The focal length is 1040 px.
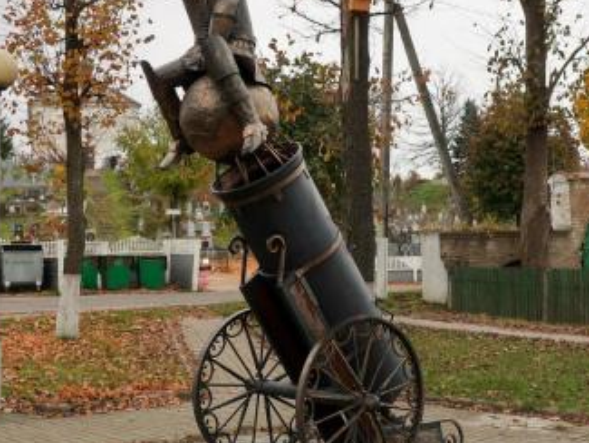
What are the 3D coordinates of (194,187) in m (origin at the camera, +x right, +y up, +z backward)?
(-4.68, 1.58, -49.25)

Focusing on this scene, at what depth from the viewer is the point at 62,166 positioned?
22.8m

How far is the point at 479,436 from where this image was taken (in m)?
9.50

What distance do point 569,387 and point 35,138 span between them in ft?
36.6

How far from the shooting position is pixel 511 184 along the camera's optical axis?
3674 centimetres

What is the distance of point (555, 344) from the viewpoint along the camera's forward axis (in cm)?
1688

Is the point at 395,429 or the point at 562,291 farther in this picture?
the point at 562,291

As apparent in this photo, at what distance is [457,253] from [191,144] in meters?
18.7

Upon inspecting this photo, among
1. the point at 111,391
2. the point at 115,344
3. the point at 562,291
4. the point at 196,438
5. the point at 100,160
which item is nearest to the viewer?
the point at 196,438

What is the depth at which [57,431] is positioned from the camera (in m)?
10.1

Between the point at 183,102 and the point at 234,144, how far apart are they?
1.35 ft

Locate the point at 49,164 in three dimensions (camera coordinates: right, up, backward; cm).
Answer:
(-593, 139, -2556)

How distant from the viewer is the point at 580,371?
13612mm

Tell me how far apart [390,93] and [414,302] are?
5717mm

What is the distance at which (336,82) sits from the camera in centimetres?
2354

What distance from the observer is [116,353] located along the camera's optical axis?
1563 centimetres

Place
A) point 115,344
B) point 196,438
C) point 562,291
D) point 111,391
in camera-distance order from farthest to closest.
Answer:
point 562,291, point 115,344, point 111,391, point 196,438

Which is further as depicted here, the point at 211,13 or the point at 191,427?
the point at 191,427

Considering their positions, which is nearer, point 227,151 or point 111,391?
point 227,151

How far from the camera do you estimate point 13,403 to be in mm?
11368

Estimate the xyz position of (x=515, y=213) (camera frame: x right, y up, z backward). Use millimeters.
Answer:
(7977, 293, -37211)

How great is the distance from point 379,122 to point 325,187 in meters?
6.26

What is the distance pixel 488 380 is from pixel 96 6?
31.9 ft
